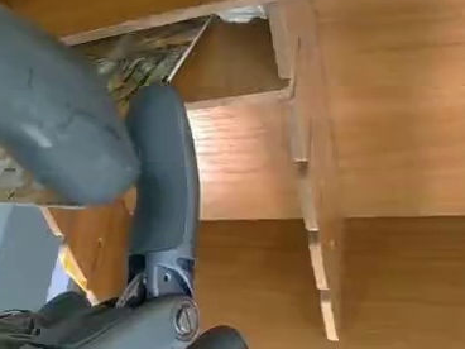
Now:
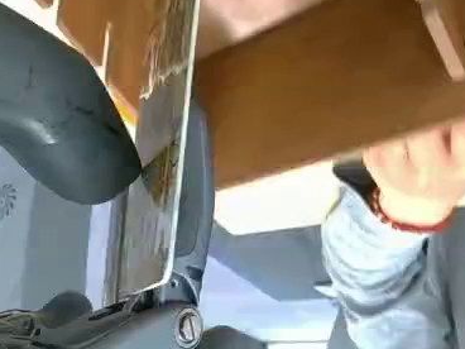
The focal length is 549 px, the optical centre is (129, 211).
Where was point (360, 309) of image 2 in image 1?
out of view
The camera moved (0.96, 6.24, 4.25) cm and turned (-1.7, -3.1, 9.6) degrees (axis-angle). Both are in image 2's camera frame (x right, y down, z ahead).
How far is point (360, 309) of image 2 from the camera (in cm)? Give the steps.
Same point in image 1: out of view, so can't triangulate
Depth ≈ 60.5 cm
